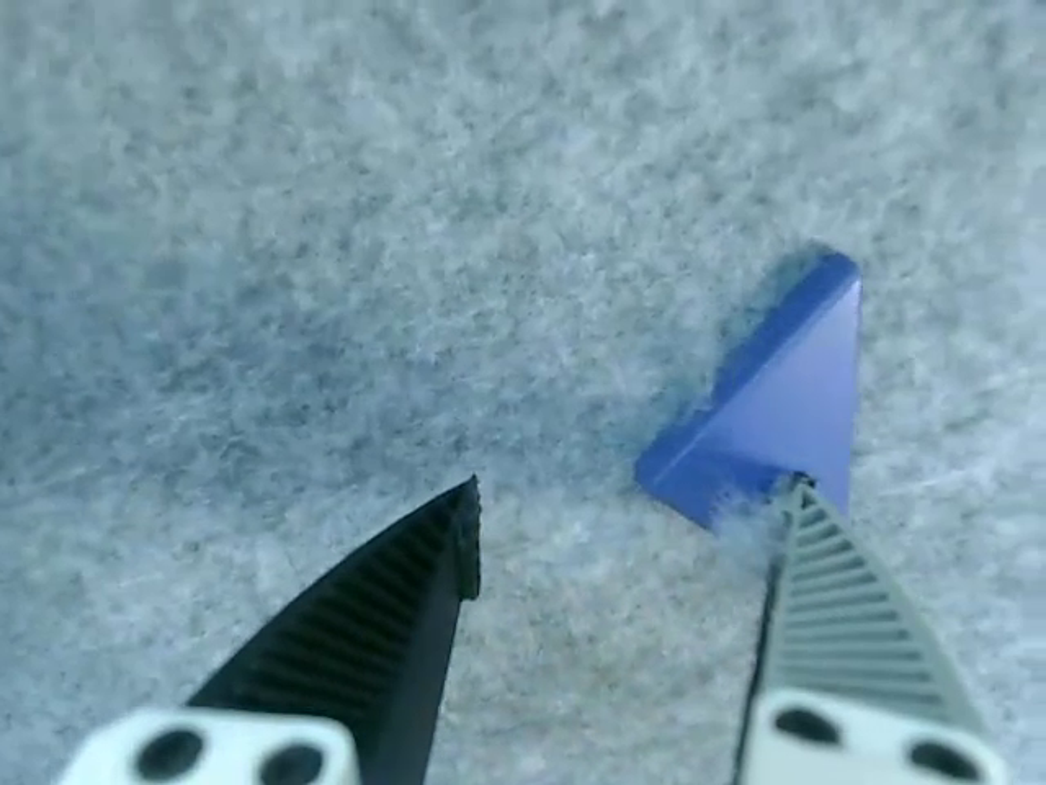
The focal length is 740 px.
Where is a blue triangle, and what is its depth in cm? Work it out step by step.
Position in the image: (777, 401)
Opposite edges: (727, 356), (849, 465)
Size in pixels = sqrt((849 - 727)^2 + (465 - 356)^2) = 164 px
Actual size: about 2.8 cm
Depth = focal length * actual size / size in pixels = 740 * 2.8 / 164 = 12.6 cm
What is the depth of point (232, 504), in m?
0.130
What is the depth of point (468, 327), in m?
0.115
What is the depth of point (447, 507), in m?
0.119
